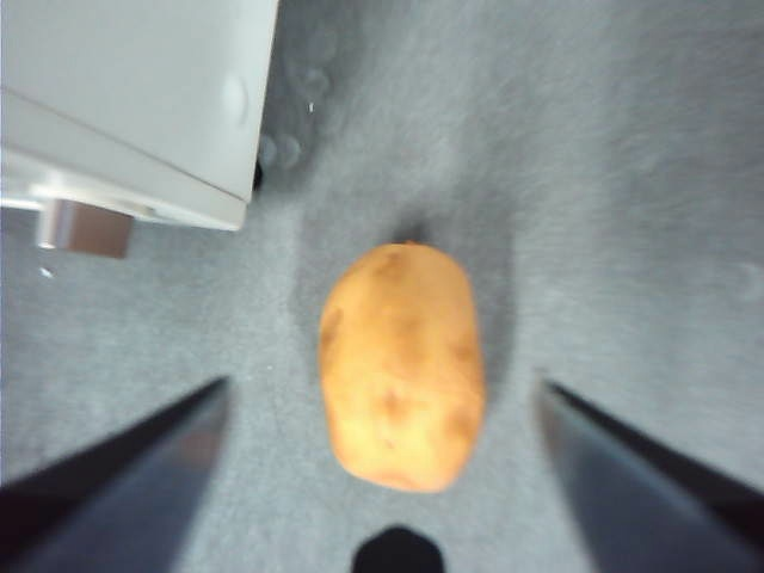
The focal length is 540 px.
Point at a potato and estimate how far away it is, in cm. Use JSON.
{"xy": [399, 345], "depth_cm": 18.7}
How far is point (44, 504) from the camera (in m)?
0.068
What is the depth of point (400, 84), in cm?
24.9
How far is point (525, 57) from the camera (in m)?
0.240
